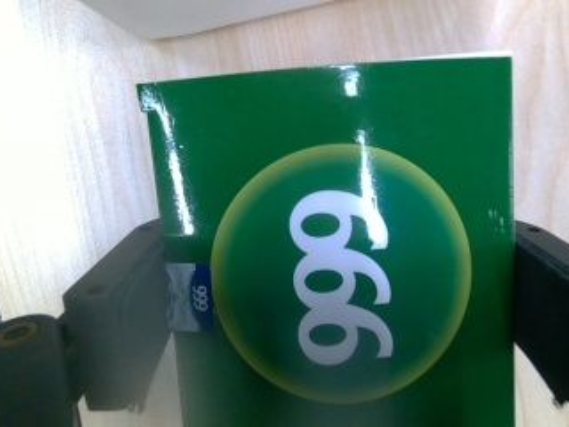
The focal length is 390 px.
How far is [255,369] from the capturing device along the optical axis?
82 mm

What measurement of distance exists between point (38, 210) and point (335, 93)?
0.162 metres

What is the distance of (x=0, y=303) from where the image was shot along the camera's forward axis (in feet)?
0.607

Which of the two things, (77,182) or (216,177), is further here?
(77,182)

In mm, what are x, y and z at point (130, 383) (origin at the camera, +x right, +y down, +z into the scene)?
(-28, 31, 70)

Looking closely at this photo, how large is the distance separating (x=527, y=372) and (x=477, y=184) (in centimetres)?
14.2

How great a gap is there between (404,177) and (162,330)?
5.9 cm

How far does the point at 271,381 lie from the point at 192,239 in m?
0.034

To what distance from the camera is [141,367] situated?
0.243 ft

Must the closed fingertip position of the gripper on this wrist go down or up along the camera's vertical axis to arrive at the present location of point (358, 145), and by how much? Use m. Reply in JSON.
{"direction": "up", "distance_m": 0.020}

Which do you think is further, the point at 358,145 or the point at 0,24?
the point at 0,24

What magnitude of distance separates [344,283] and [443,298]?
20 mm

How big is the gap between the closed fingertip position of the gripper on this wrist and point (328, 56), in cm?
8.8

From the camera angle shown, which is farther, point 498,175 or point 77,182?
point 77,182

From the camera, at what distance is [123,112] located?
170 mm

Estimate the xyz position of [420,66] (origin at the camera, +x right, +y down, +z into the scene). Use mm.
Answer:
(26, -28, 72)

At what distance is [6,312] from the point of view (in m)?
0.185

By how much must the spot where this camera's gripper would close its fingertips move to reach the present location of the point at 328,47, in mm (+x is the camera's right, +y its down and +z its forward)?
(6, -76, 50)

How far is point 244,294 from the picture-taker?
0.263ft

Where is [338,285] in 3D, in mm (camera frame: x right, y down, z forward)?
(11, 14, 77)

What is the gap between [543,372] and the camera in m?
0.073

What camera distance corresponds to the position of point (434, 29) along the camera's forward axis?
6.18 inches

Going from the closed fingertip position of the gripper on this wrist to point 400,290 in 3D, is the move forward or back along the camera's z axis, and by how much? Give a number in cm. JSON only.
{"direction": "back", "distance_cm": 3.6}

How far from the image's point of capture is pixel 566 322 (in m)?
0.066

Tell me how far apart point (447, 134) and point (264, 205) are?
38mm
